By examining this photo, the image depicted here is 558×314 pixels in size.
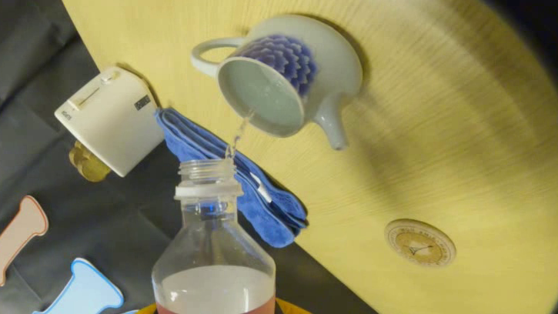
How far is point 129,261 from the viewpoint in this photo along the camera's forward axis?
43.0 centimetres

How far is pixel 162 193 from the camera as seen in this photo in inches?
20.81

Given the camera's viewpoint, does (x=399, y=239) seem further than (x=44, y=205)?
No

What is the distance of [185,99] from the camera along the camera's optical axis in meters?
0.36

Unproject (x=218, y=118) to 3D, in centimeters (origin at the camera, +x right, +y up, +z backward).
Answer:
(-8.8, 6.8, -35.8)

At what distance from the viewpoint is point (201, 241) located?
0.10m

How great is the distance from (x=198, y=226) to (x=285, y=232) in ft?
1.24

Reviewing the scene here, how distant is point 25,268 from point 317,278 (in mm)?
813

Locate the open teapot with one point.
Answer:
(284, 83)

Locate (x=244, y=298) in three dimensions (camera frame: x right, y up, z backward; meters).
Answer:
(-0.011, -0.067, -0.086)

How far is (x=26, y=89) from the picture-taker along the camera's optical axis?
0.36 m

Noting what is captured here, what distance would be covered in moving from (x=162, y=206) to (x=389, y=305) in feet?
2.08

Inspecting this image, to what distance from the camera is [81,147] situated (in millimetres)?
399

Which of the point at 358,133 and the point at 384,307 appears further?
the point at 384,307

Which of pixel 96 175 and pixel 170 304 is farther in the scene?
pixel 96 175

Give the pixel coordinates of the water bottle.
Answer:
(214, 305)

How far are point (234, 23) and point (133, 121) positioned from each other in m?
0.34

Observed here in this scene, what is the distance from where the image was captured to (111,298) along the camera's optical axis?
37.1 cm

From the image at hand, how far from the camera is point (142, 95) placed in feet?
1.33
